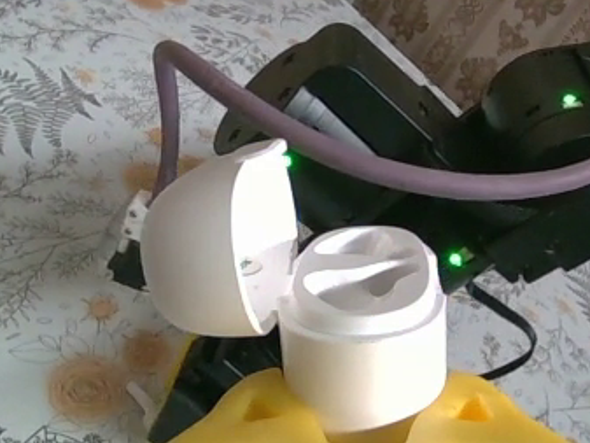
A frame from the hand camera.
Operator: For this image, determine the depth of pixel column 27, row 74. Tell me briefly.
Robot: The camera is 529 mm from pixel column 27, row 74.
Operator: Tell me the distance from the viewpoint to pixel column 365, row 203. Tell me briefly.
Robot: Somewhere near 260 mm.
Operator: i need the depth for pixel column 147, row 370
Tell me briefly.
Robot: About 404 mm from the camera.
